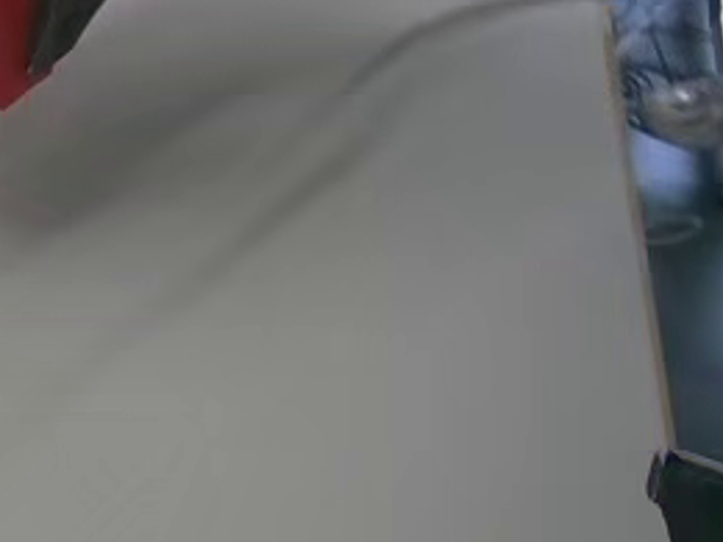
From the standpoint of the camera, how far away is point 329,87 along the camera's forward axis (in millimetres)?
396

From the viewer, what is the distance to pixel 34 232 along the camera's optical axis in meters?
0.321

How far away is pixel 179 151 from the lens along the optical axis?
35.8 cm

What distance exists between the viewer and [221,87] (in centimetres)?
38.6

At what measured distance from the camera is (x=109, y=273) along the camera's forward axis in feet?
1.028

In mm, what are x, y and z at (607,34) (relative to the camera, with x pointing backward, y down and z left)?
(-446, -87, -89)

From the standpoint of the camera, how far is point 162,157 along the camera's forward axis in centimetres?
35.4

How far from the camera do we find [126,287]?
0.310 m

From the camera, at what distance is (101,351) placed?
0.292 metres

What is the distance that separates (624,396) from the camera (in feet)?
1.018
